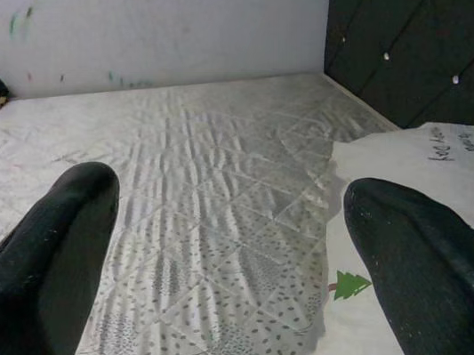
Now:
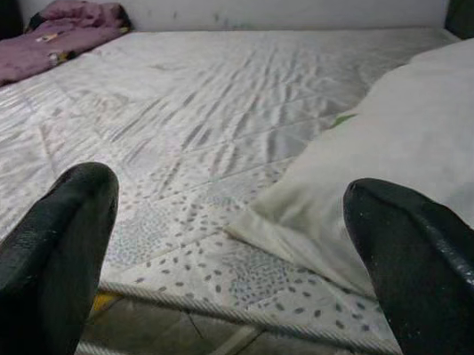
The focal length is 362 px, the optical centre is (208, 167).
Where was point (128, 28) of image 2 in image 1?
[7, 97]
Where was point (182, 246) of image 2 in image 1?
out of view
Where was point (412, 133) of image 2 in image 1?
hidden
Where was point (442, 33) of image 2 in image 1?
[326, 80]
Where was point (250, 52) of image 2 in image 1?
[163, 122]
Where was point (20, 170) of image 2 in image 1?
out of view
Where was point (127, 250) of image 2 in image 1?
out of view
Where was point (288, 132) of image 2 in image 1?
[254, 247]
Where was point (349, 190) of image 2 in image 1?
on the gripper
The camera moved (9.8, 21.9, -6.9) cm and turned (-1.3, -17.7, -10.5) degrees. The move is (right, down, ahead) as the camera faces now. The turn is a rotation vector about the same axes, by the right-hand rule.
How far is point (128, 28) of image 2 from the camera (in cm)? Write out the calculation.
Match in image 1: (7, 97)
Lens distortion: small
With the camera's turn undone = (7, 97) rotated by (1.3, 17.7, 10.5) degrees = (149, 74)
Disparity in y = 74 - 28 = 46 px
Pixels from centre = 74 - 167 = -93 px
Depth = (focal length · move down - pixels from centre · move ahead) / disparity = (362 · 21.9 - (-93) · (-6.9)) / 46 = (7927.8 - 641.7) / 46 = 7286.1 / 46 = 158.4 cm
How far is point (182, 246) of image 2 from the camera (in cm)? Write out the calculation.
Match in image 1: out of view, so can't triangulate
Depth by eye ≈ 41.2 cm
